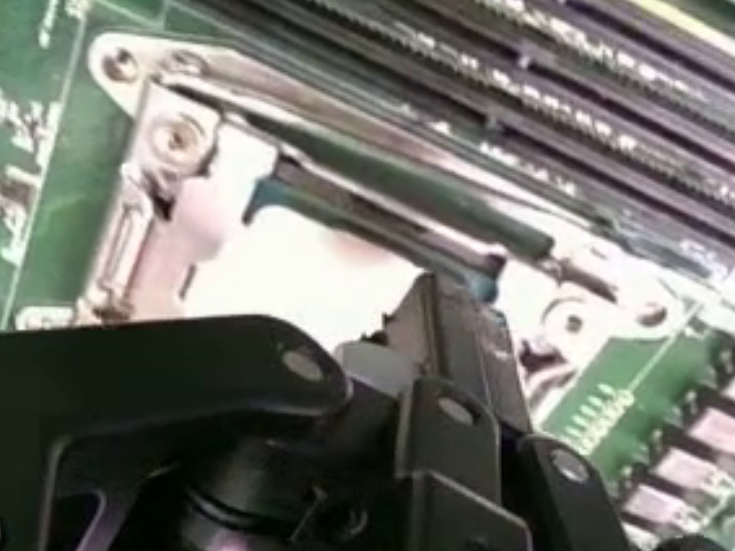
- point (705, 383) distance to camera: 18.0 centimeters
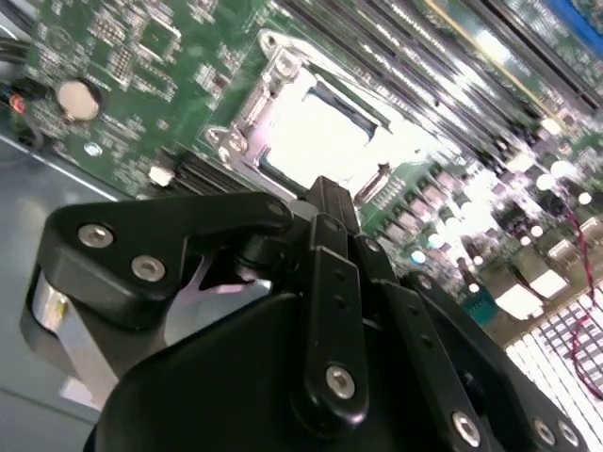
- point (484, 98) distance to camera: 18.4 centimeters
